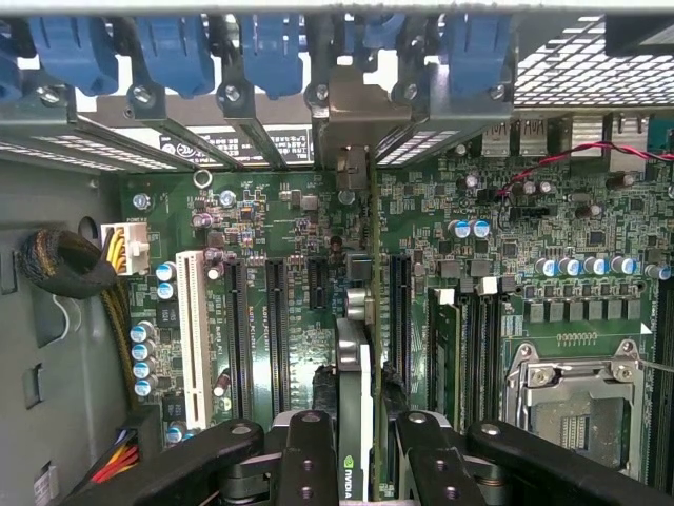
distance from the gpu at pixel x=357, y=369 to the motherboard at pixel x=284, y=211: 93 millimeters
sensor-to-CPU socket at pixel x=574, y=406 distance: 218 millimeters
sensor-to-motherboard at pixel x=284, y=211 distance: 205 millimeters
